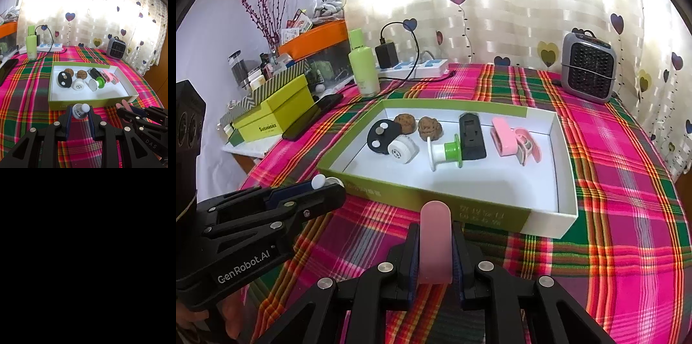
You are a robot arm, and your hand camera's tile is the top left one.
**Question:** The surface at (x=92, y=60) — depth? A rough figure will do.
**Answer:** 37 centimetres

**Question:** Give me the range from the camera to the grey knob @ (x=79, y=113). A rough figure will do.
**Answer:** 11 centimetres

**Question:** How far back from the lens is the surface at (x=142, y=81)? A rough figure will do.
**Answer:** 35 centimetres

